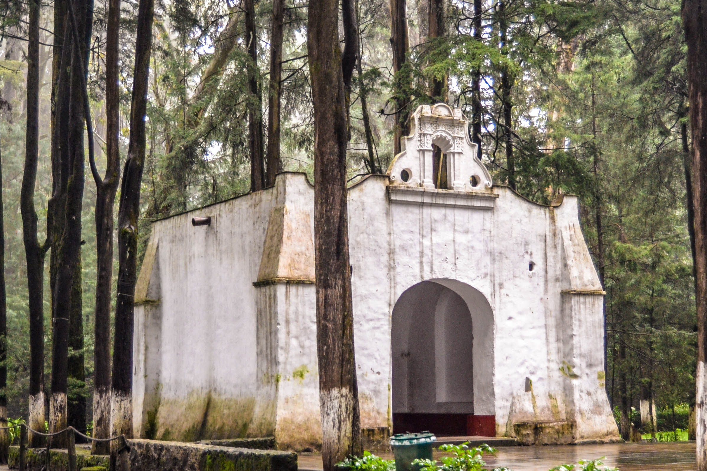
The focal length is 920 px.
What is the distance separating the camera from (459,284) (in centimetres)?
1670

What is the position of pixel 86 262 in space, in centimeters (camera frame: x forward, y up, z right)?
(3292, -95, -951)

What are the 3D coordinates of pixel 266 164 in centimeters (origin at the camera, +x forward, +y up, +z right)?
(2346, 179, -220)

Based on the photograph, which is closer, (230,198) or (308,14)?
(308,14)

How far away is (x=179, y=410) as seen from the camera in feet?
54.9

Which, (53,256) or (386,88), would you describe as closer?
(53,256)

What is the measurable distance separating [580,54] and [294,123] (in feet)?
39.5

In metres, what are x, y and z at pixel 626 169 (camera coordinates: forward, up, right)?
(26.24, 1.88, 7.76)

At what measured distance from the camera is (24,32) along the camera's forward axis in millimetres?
22685

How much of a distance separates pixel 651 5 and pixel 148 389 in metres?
15.7

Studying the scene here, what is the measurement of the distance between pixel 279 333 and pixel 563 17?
10821mm

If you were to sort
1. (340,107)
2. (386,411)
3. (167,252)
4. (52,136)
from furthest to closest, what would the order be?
(52,136), (167,252), (386,411), (340,107)

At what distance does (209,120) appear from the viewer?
2212cm

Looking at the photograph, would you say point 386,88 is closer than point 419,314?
No

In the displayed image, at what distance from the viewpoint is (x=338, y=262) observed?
35.6 feet

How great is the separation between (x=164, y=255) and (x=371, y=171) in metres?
7.67

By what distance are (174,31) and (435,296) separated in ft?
31.1

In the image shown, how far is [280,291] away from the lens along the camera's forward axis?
14.6 metres

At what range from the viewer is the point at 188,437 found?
16.0 metres

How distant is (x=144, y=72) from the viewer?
15969 mm

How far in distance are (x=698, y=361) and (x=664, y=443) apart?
12.2 metres

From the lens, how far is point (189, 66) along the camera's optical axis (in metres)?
25.8

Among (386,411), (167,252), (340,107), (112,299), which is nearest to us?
(340,107)
